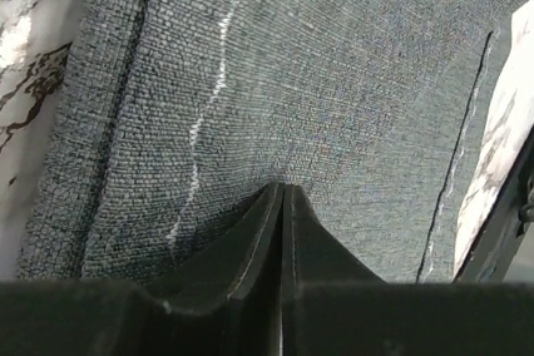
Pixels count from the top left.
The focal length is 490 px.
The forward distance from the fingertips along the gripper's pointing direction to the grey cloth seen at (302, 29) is 0.027 m.
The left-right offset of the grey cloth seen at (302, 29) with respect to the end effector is 0.007 m right.
